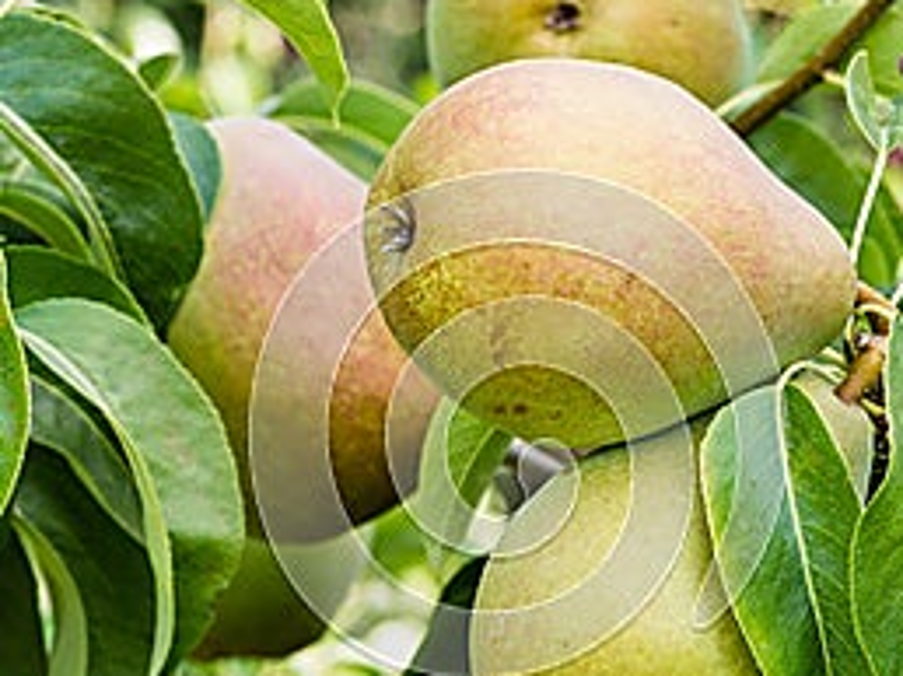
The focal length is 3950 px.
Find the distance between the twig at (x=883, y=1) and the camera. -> 90.8 centimetres
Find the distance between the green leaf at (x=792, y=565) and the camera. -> 69.8 centimetres
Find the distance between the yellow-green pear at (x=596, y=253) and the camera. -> 70.5 centimetres
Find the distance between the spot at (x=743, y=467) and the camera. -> 69.2 centimetres
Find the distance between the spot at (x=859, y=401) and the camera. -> 72.8 centimetres
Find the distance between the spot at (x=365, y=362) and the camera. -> 89.2 centimetres
